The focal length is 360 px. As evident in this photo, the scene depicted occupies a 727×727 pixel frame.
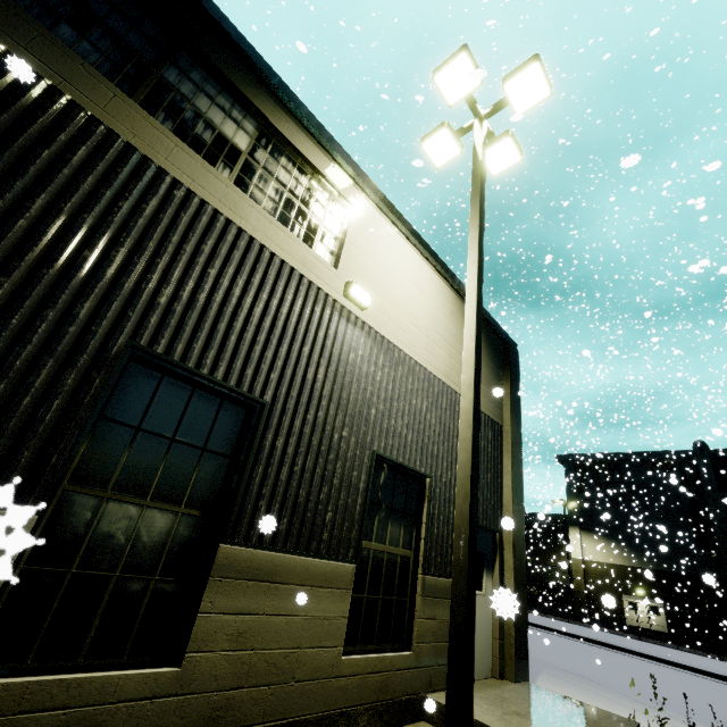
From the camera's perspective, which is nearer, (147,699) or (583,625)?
(147,699)

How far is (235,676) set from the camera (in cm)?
349

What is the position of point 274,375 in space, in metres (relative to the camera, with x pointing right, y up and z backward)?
(-1.10, -0.15, -4.50)

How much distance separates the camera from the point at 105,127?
364 centimetres

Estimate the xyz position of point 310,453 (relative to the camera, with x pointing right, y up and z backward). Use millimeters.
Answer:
(-678, -1159, -4664)

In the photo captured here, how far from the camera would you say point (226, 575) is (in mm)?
3619

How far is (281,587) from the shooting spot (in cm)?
401

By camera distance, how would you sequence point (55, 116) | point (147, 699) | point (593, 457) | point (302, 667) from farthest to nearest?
point (593, 457) > point (302, 667) > point (55, 116) > point (147, 699)

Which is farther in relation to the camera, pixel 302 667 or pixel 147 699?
pixel 302 667

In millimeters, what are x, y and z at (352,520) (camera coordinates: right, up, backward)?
(-147, -2140, -4945)

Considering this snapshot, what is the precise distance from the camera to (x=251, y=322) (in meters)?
4.42

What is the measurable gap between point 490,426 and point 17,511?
8.97 metres

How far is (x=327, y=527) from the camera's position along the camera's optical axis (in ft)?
15.2

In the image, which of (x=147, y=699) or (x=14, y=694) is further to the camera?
(x=147, y=699)

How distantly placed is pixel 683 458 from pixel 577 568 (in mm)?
14921

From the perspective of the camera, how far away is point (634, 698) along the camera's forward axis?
8.05m

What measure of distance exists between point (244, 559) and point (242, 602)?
0.39 m

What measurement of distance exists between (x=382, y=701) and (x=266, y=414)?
4030mm

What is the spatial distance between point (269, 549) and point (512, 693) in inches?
214

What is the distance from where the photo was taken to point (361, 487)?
519 cm

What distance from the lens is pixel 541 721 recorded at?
16.7ft

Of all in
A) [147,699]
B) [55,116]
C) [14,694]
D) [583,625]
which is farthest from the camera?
[583,625]

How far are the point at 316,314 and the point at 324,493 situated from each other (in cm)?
246
